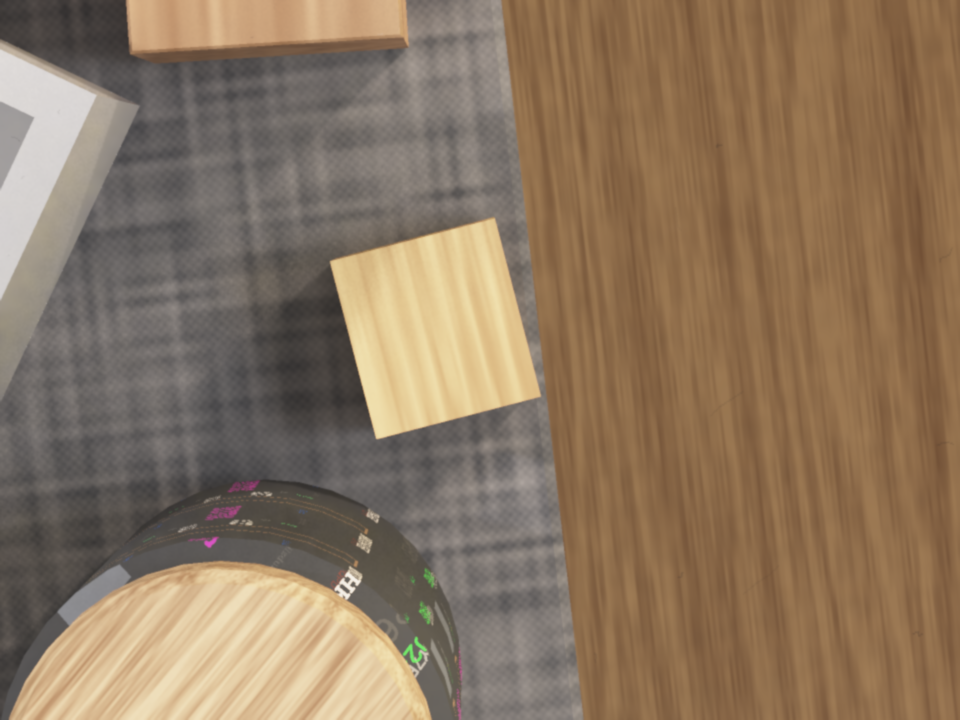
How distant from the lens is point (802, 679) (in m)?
1.585

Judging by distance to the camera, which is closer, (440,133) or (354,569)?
(354,569)

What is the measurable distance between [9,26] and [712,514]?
0.956 meters

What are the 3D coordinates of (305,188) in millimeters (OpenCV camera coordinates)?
(-33, -33, 658)

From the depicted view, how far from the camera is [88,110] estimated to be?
22.92 inches

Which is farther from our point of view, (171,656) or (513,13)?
(513,13)

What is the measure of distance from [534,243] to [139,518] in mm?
922

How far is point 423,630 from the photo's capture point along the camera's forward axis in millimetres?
564

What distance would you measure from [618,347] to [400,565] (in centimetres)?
97.4

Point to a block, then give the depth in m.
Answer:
[435, 328], 0.630 m

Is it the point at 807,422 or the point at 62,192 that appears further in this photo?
the point at 807,422

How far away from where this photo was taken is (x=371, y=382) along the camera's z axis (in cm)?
63.1

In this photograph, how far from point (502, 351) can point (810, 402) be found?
96.0cm

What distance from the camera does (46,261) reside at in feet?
2.050

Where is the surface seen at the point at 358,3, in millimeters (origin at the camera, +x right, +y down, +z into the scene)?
(-22, -63, 608)

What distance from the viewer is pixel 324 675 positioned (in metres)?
0.527

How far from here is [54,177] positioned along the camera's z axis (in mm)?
583

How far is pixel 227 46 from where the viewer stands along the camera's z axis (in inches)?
23.95
